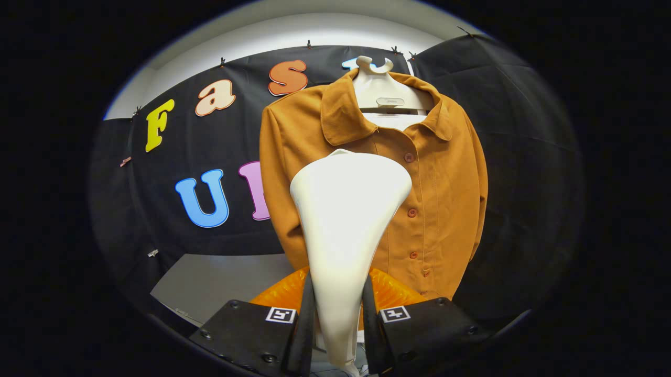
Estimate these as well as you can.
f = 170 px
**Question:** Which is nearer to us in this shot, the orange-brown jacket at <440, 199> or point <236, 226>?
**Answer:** Pretty sure it's the orange-brown jacket at <440, 199>.

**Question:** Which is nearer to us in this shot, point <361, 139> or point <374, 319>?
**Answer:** Pretty sure it's point <374, 319>.

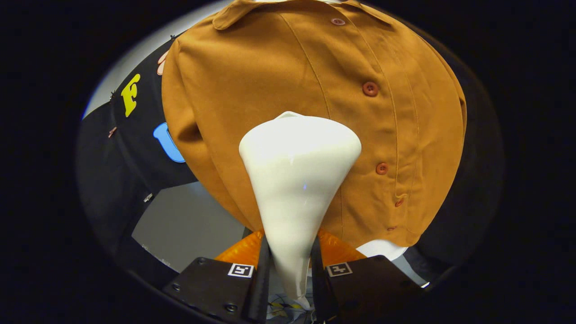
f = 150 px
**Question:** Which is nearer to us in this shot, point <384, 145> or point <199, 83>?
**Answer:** Pretty sure it's point <199, 83>.

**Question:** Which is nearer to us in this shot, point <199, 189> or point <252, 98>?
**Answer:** Pretty sure it's point <252, 98>.

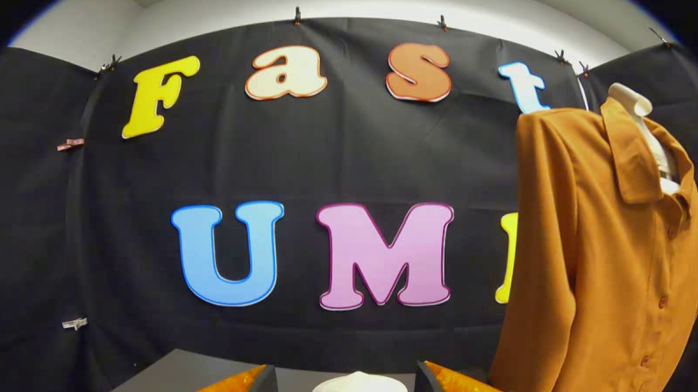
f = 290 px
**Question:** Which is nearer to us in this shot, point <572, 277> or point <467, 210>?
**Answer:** Pretty sure it's point <572, 277>.

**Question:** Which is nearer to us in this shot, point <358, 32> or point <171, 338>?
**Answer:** Pretty sure it's point <171, 338>.

